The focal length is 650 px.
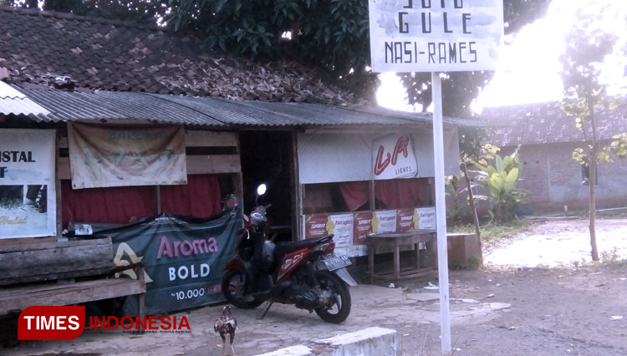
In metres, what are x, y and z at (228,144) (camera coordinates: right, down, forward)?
(-1.16, -0.46, 8.86)

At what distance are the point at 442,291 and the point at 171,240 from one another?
4.15 m

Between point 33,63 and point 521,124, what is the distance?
2545 cm

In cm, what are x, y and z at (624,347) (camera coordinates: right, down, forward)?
(296, 161, 616)

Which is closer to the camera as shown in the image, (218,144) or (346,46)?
(218,144)

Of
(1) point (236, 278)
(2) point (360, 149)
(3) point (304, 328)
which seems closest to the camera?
(3) point (304, 328)

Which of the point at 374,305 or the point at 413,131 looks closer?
the point at 374,305

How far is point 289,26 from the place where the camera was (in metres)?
12.2

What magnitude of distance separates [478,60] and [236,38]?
751 cm

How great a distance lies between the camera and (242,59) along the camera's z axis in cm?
1169

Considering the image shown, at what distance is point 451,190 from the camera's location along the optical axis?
2353cm

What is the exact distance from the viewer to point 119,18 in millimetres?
14258

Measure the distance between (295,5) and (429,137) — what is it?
335cm

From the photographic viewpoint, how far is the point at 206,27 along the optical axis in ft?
40.5

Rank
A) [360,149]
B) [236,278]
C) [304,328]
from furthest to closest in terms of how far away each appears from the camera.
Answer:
[360,149]
[236,278]
[304,328]

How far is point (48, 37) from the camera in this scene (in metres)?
9.83

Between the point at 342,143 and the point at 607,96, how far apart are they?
5269 mm

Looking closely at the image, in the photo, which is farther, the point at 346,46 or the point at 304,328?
the point at 346,46

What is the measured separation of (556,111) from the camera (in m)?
30.6

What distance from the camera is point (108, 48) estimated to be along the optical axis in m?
10.3

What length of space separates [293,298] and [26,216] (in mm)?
3049

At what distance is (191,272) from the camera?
822 centimetres

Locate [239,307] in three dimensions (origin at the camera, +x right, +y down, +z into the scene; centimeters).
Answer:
(-94, 165, 822)
